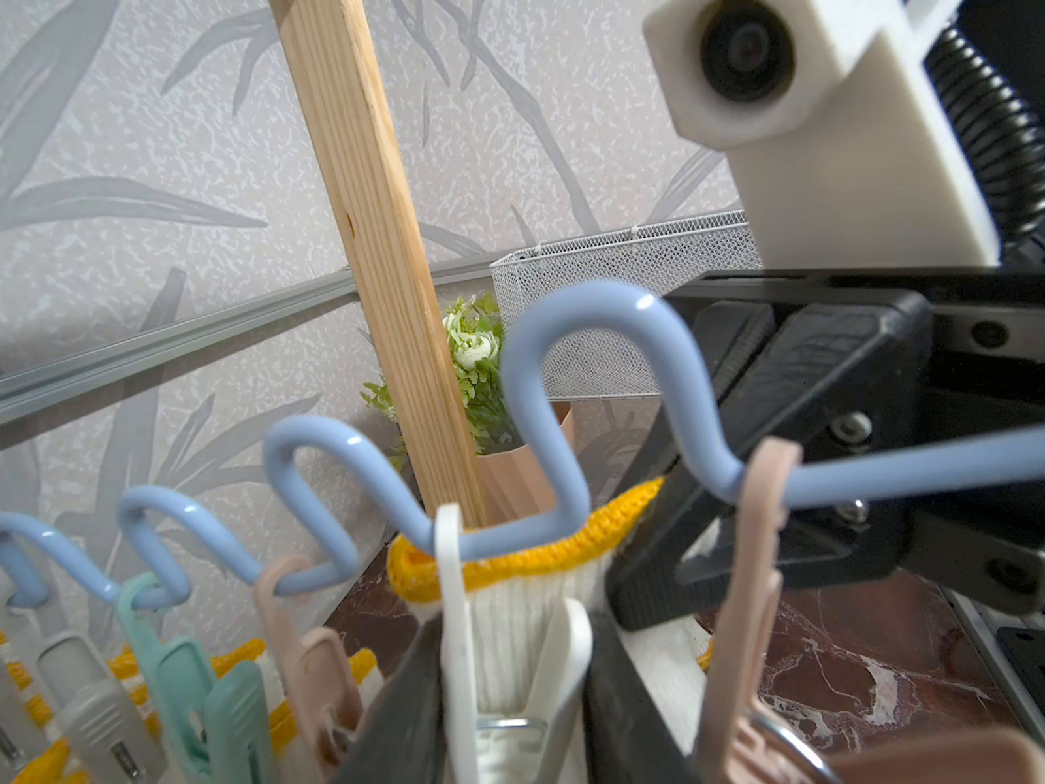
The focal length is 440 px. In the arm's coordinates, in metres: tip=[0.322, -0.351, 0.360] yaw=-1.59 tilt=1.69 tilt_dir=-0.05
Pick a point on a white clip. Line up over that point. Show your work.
White clip: at (502, 747)
Where the gripper would land: (516, 638)
Error right in the image ≈ -0.004 m
Error up in the image ≈ -0.017 m
Image right, in the arm's axes = (cos(yaw), sin(yaw)) = (cos(-1.59), sin(-1.59)) = (-0.019, -1.000)
Image up, in the arm's axes = (-sin(yaw), cos(yaw)) = (1.000, -0.019)
Move = error right × image right + error up × image up = -0.004 × (-0.019, -1.000) + (-0.017) × (1.000, -0.019) = (-0.017, 0.004) m
Target = tip + move = (0.322, -0.351) + (-0.017, 0.004) = (0.305, -0.347) m
Length of the move = √((-0.017)² + 0.004²) = 0.017 m
Lined up already (within 0.02 m)? 0.017 < 0.02, so yes
